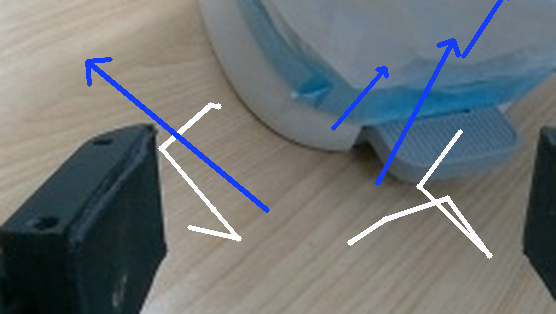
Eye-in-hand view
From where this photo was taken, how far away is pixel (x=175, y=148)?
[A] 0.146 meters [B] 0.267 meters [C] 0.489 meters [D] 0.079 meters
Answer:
B
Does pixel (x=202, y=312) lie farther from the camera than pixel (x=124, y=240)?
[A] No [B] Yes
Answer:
B
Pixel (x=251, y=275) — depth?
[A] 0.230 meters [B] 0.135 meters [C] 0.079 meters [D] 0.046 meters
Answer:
A
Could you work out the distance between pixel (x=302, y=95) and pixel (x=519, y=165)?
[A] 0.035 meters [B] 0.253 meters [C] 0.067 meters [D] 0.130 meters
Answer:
D
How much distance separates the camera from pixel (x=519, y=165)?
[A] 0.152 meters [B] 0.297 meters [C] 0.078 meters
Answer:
B
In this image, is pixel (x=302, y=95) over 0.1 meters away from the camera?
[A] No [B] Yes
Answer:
B
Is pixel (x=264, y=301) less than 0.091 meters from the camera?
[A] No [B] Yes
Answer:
A
